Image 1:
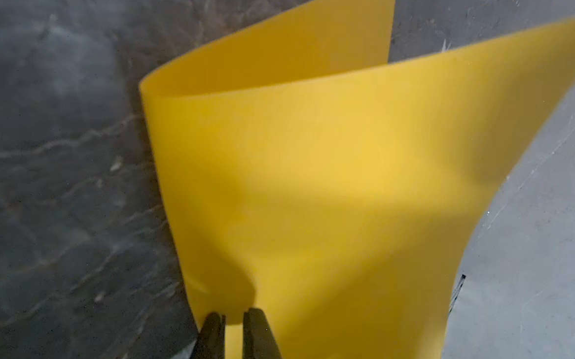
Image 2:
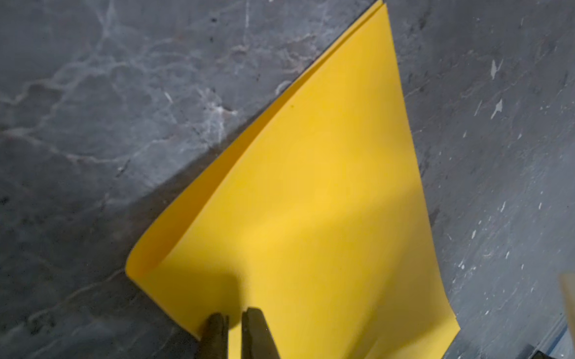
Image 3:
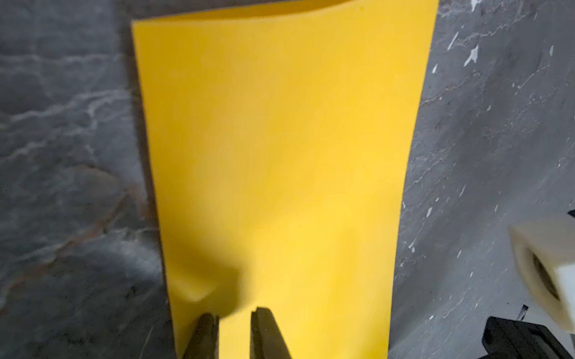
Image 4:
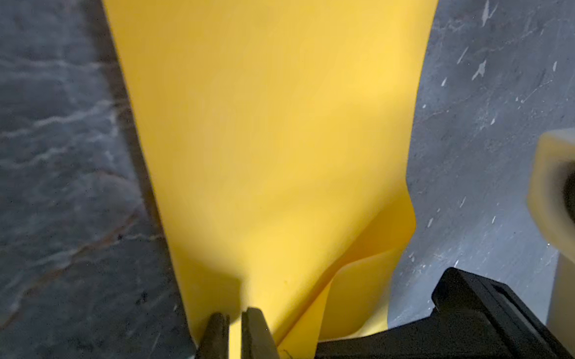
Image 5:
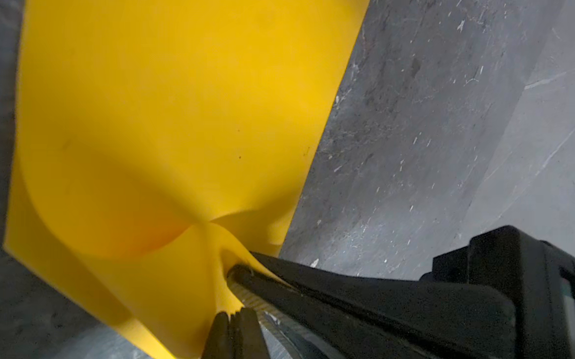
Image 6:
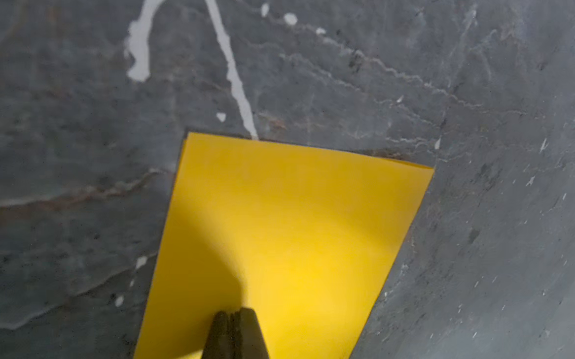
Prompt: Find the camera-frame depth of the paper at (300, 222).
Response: Its depth is about 10 centimeters.

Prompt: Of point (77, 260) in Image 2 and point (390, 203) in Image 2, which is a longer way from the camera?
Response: It's point (390, 203) in Image 2.

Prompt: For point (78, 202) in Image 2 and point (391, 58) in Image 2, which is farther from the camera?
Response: I think point (391, 58) in Image 2.

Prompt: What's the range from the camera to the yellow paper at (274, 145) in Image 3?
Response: The yellow paper at (274, 145) in Image 3 sits about 9 centimeters away.

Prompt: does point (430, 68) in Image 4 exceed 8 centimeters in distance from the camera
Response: yes

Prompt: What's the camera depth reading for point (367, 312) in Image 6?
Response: 16 centimeters, roughly.

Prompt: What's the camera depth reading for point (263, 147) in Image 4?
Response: Depth: 8 centimeters.

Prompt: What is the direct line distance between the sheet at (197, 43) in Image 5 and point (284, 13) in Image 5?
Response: My estimate is 3 centimeters.

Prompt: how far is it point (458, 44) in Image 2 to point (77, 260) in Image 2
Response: Roughly 14 centimeters.

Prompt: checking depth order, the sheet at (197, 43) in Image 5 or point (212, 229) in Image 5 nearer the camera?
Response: The sheet at (197, 43) in Image 5 is in front.

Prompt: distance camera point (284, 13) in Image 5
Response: Roughly 9 centimeters from the viewpoint.

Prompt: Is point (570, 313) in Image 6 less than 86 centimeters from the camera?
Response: yes

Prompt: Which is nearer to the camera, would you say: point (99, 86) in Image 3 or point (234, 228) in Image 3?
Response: Looks like point (99, 86) in Image 3.

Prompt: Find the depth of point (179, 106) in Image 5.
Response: Roughly 7 centimeters.

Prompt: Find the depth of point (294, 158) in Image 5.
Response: Approximately 12 centimeters.

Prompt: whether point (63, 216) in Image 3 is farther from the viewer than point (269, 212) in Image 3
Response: no

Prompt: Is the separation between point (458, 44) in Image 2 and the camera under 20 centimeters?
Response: yes

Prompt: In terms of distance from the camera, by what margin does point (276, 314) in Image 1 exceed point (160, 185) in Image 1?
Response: That's about 4 centimeters.

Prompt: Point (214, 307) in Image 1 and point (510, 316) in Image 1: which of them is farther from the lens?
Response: Point (510, 316) in Image 1, it's more distant.

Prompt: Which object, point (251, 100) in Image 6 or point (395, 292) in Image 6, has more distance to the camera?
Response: point (395, 292) in Image 6

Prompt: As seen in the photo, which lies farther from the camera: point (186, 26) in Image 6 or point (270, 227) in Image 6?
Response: Point (270, 227) in Image 6.

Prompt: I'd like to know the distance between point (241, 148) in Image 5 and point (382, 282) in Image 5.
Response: Somewhere around 6 centimeters.

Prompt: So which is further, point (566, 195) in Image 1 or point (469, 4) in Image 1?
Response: Probably point (566, 195) in Image 1.

